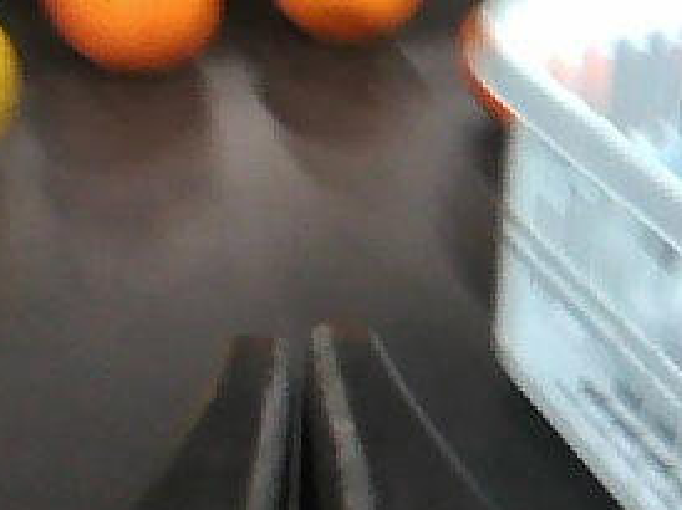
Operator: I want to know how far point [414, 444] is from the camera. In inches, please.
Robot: Around 3.7 inches.
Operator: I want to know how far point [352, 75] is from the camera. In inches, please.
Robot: Around 27.5 inches.
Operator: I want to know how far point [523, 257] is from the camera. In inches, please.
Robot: Around 17.9 inches.
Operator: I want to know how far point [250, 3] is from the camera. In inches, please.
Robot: Around 30.4 inches.
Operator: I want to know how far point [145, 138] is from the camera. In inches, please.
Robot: Around 25.0 inches.
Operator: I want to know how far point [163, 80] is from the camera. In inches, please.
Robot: Around 27.0 inches.
